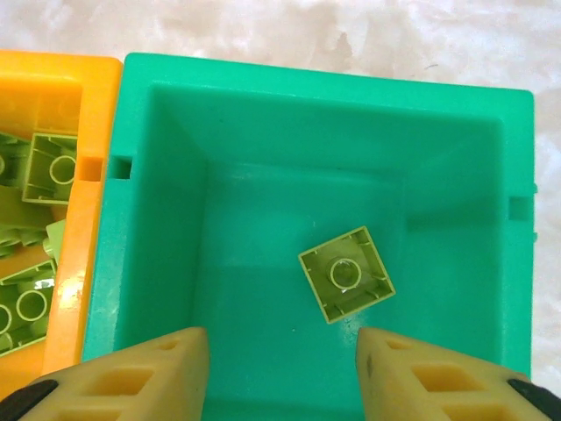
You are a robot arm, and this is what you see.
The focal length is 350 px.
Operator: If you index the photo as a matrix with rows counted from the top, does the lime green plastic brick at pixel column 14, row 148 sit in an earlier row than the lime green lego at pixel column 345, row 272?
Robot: yes
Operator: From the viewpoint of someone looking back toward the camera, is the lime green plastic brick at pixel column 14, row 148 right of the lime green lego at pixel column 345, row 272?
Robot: yes
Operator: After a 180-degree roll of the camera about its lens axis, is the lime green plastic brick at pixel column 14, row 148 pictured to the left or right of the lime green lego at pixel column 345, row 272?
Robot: right
